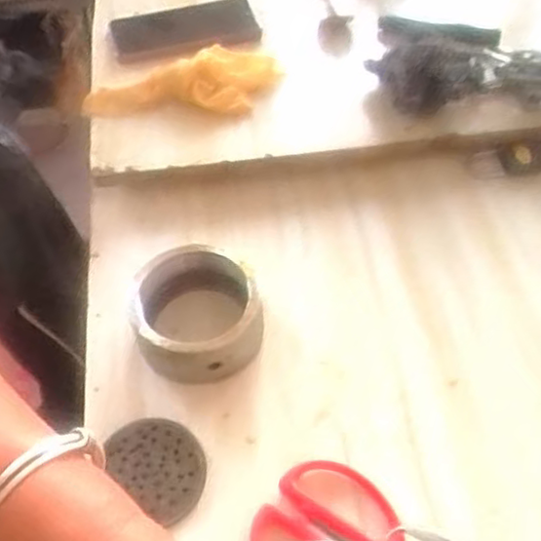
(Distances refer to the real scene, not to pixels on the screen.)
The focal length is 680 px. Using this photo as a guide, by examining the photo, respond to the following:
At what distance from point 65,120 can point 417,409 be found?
1.309 meters

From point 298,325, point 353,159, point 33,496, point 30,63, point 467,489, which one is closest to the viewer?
point 33,496

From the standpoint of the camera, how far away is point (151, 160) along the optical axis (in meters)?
0.639

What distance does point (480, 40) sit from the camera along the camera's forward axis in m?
0.714

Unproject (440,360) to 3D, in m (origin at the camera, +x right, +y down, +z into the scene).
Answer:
(0.134, 0.071, 0.541)

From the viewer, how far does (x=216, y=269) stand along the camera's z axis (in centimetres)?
57.0

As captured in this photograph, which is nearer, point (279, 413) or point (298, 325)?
point (279, 413)

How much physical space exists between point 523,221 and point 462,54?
0.189 m

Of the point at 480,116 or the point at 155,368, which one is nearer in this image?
the point at 155,368

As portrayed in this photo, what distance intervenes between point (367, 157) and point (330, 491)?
0.335 metres

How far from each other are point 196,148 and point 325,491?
342 mm

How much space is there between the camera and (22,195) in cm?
67.2

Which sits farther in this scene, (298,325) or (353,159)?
(353,159)

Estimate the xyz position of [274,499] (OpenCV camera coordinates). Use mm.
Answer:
(3, 162, 476)

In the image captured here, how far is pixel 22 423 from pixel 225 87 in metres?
0.482

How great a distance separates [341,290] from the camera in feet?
1.974

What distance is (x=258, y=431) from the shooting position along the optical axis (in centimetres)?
51.1

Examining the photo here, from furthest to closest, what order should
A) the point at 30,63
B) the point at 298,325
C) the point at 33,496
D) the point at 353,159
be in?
1. the point at 30,63
2. the point at 353,159
3. the point at 298,325
4. the point at 33,496

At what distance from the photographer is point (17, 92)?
1.658 m

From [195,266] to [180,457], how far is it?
0.536ft

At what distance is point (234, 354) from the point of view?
1.706ft

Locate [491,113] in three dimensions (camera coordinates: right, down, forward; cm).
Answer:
(21.8, -15.5, 68.1)

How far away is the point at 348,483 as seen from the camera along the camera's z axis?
1.527 ft
